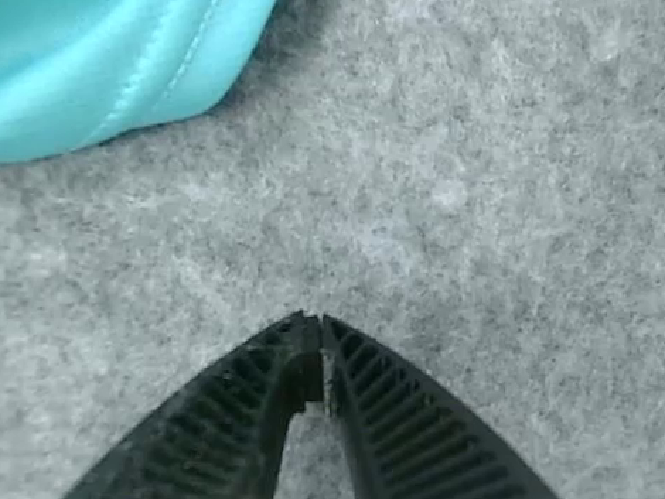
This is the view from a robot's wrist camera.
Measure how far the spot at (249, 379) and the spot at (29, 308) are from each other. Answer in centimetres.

Just about 6.9cm.

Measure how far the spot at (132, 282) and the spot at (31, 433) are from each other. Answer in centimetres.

Just about 4.1cm.

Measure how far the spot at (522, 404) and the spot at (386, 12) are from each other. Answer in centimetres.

Just about 10.4cm.

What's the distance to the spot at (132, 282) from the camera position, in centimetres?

Approximately 15.5cm.

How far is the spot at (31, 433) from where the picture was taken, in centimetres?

15.2cm from the camera.

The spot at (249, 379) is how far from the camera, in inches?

About 4.5in.

